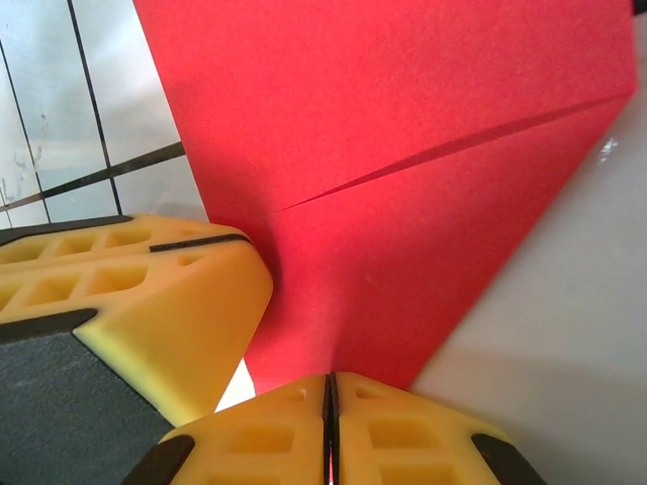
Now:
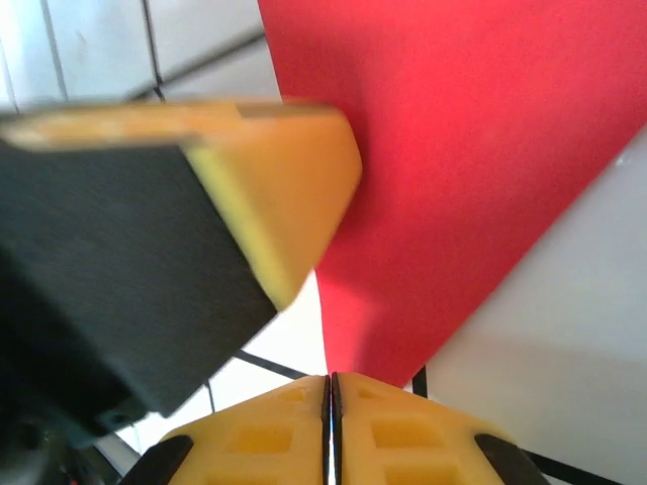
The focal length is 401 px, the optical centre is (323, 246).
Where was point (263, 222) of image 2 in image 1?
[161, 373]
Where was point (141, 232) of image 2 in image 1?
[40, 401]
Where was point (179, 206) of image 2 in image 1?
[74, 374]
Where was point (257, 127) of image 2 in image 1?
[155, 279]
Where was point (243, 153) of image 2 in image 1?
[132, 319]
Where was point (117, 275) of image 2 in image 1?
[22, 438]
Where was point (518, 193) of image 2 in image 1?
[404, 324]
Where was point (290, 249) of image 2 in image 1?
[194, 386]
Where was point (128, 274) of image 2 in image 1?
[33, 435]
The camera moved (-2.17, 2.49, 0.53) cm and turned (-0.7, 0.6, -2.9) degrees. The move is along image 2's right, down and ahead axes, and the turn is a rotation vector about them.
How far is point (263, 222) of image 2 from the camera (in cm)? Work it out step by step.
Match in image 1: (161, 373)
Lens distortion: small
With the camera's turn undone = (161, 373) rotated by (0.7, -0.6, 2.9) degrees = (151, 360)
Parallax in y = 360 - 222 = 138 px
Pixels from centre = 360 - 246 = 114 px
Depth = (focal length * move down - pixels from centre * move ahead) / parallax = (401 * 2.49 - 114 * 0.53) / 138 = (998.49 - 60.42) / 138 = 938.07 / 138 = 6.8 cm
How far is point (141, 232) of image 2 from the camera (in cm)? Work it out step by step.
Match in image 1: (40, 401)
Lens distortion: small
With the camera's turn undone = (40, 401) rotated by (0.7, -0.6, 2.9) degrees = (28, 382)
Parallax in y = 382 - 232 = 150 px
Pixels from centre = 382 - 246 = 136 px
Depth = (focal length * move down - pixels from centre * move ahead) / parallax = (401 * 2.49 - 136 * 0.53) / 150 = (998.49 - 72.08) / 150 = 926.41 / 150 = 6.2 cm
